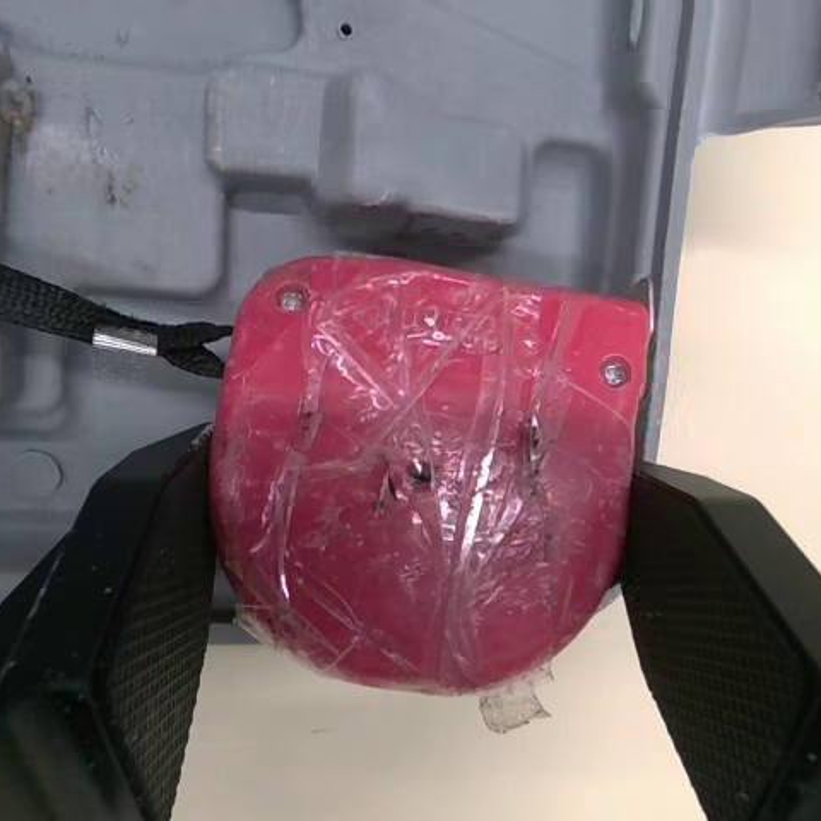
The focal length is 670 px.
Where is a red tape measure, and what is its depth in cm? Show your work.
Location: (418, 495)
Edges: (211, 451), (625, 527)
Span in pixels = √((625 − 211)² + (527 − 451)²) = 421 px
Physical span ≈ 5.5 cm
Distance = focal length × physical span / span in pixels = 670 × 5.5 / 421 = 8.8 cm
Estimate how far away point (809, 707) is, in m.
0.06
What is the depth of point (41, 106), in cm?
9.3
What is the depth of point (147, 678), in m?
0.06
